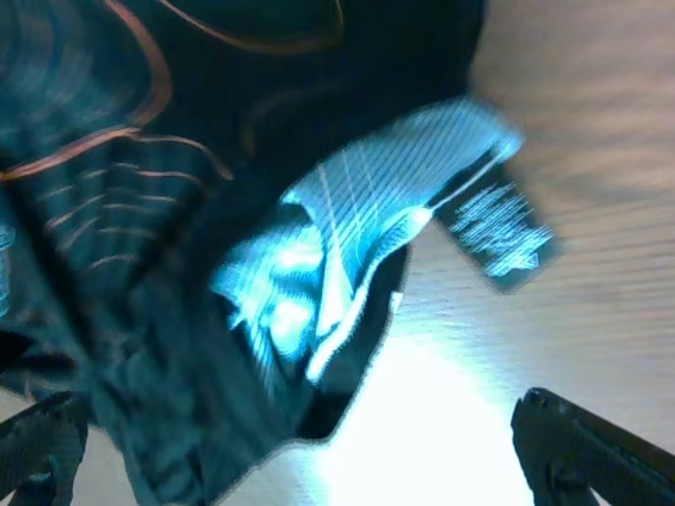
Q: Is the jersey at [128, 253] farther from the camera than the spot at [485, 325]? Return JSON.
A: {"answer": false}
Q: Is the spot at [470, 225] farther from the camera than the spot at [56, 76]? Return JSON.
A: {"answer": true}
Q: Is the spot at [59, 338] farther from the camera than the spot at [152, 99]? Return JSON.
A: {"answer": true}
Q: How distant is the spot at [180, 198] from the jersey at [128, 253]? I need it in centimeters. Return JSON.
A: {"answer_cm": 2.8}
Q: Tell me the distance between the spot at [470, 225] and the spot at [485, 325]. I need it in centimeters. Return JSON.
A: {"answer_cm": 4.5}
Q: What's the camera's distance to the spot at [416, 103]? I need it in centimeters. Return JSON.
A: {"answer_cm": 14.7}
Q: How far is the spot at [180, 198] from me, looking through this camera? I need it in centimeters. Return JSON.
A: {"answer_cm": 14.9}
